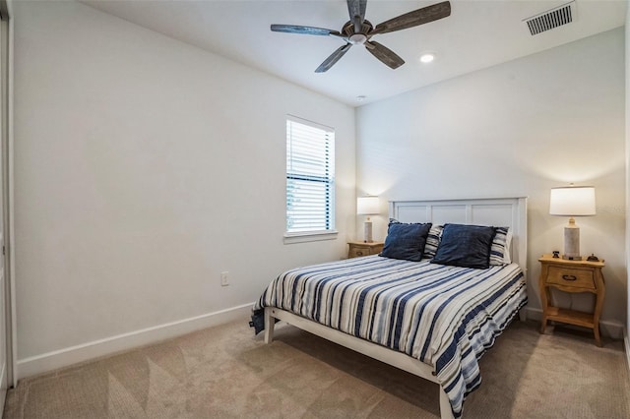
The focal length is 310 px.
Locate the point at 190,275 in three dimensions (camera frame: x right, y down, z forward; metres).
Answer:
(-1.16, 0.62, 2.88)

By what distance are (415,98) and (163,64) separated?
2.92 meters

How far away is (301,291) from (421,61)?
2619mm

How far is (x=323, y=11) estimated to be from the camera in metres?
2.40

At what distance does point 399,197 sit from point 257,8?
275 centimetres

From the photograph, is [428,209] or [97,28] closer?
[97,28]

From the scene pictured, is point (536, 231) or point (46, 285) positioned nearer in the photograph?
point (46, 285)

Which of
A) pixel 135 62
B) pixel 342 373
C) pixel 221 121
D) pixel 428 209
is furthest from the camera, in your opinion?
pixel 428 209

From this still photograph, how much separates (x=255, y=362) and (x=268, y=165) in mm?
2045

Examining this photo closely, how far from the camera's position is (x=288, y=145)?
3771 mm

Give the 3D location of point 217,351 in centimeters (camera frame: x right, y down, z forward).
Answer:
(-77, 112, 245)

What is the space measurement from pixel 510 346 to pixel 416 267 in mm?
933

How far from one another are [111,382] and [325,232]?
274 cm

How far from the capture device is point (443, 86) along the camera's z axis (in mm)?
3732

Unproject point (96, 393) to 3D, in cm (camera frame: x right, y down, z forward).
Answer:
(-132, 112, 188)

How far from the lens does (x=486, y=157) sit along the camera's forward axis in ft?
11.3

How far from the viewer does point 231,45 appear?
2.92 meters

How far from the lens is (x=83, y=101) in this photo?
2320 millimetres

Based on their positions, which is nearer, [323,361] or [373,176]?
[323,361]

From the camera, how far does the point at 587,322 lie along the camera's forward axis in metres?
2.57

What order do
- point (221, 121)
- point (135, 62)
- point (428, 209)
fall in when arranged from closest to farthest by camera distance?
point (135, 62) < point (221, 121) < point (428, 209)

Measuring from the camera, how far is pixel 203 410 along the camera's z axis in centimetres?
173

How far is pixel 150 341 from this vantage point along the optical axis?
2.60 meters
